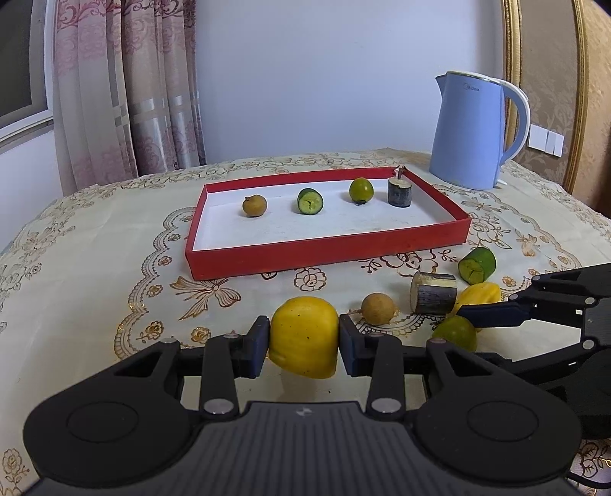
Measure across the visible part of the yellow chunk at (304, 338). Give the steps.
Physical size ≈ 4.1 cm
Opposite edges: (300, 376), (309, 296)
Size in pixels = √((309 - 300)² + (376 - 296)²) = 81 px
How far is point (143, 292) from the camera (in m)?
0.252
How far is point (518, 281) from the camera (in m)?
0.254
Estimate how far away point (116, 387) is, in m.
0.058
